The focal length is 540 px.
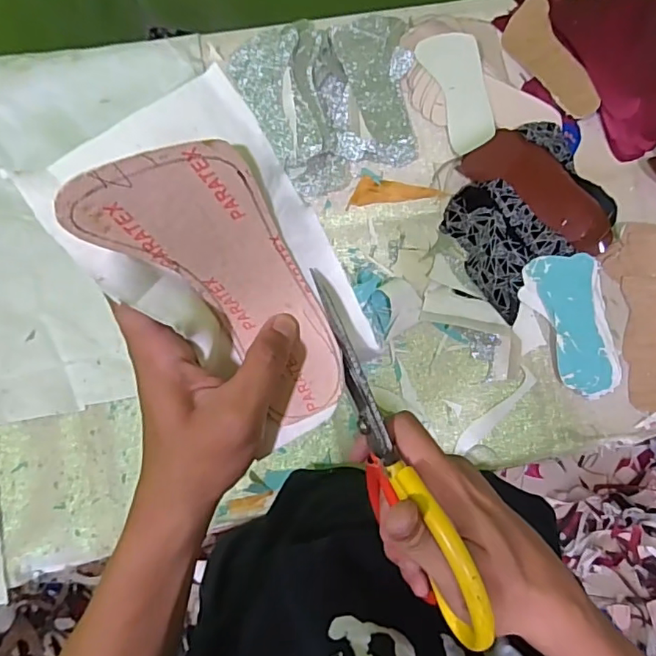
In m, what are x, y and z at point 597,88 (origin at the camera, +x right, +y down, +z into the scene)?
(0.346, -0.307, 0.651)

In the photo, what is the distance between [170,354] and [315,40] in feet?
1.837

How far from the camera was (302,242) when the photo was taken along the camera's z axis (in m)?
0.280

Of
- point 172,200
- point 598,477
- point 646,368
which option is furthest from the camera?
point 598,477

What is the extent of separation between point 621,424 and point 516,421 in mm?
131

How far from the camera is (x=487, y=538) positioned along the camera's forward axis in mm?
262

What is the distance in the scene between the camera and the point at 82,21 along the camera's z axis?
1.318m

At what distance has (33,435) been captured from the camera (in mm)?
680

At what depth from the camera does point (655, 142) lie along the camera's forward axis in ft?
2.100

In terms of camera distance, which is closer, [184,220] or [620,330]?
[184,220]

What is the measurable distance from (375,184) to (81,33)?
3.297ft

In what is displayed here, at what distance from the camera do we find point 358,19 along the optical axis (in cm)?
68.5

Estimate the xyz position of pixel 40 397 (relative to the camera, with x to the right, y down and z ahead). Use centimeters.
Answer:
(-33.0, 8.2, 68.6)

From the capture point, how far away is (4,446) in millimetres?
674

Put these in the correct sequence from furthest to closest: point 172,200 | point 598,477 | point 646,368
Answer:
point 598,477 → point 646,368 → point 172,200

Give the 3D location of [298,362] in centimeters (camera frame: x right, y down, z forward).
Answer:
(-1.4, 1.9, 29.2)

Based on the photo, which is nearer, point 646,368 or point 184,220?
point 184,220

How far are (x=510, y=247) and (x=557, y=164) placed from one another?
0.376 feet

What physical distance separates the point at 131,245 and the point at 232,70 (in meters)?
0.528

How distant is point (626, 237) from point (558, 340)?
160mm

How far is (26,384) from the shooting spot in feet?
2.255

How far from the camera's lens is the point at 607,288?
640mm
